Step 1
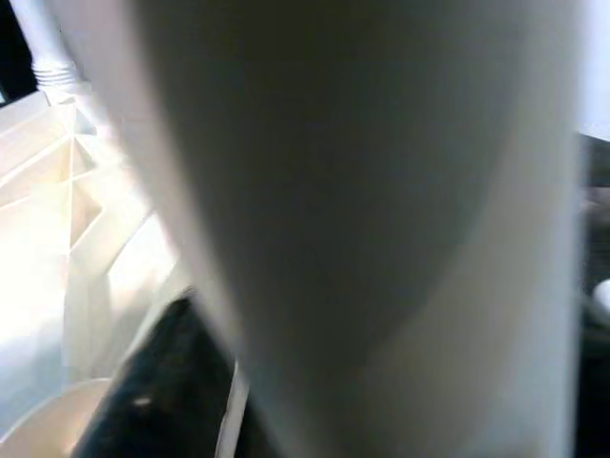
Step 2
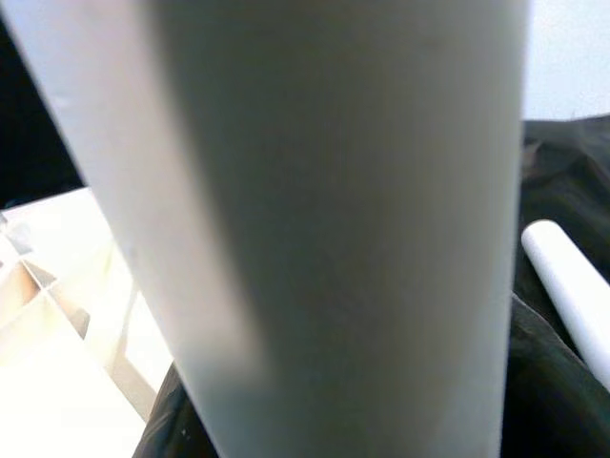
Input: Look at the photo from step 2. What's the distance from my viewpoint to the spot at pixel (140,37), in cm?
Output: 4.4cm
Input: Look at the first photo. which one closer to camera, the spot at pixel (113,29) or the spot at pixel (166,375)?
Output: the spot at pixel (166,375)
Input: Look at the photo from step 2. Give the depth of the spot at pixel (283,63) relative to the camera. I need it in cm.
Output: 4.3cm
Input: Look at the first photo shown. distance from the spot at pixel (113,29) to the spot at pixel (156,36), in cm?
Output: 3.9cm
